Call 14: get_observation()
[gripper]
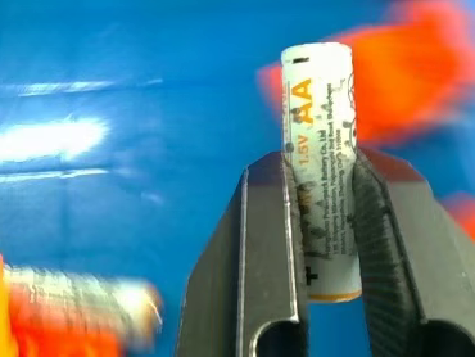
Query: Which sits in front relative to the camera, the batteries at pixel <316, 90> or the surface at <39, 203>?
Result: batteries at pixel <316, 90>
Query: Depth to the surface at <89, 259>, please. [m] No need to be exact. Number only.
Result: 0.15
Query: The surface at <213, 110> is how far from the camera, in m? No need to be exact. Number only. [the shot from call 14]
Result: 0.16
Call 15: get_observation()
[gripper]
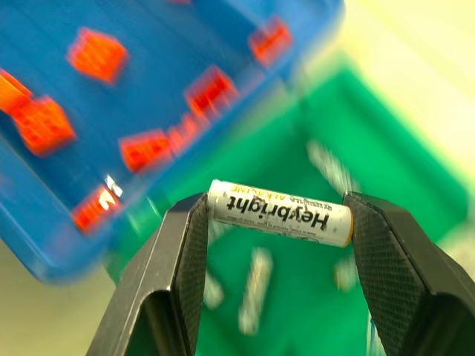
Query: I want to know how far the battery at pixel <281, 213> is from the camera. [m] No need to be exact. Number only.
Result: 0.10
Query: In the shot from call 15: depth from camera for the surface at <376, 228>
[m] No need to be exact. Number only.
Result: 0.08
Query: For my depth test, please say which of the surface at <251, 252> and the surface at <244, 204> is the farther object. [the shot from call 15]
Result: surface at <251, 252>
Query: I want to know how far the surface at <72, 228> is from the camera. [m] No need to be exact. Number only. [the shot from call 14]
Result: 0.15
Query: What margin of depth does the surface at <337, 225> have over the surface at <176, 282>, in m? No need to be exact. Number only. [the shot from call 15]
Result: 0.03
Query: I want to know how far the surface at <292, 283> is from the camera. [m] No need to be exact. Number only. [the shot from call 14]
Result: 0.07
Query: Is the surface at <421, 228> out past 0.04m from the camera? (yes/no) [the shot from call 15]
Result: yes
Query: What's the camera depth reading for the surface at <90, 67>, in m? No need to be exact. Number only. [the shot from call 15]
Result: 0.22
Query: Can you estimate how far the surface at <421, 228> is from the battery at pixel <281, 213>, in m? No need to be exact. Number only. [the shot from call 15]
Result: 0.04
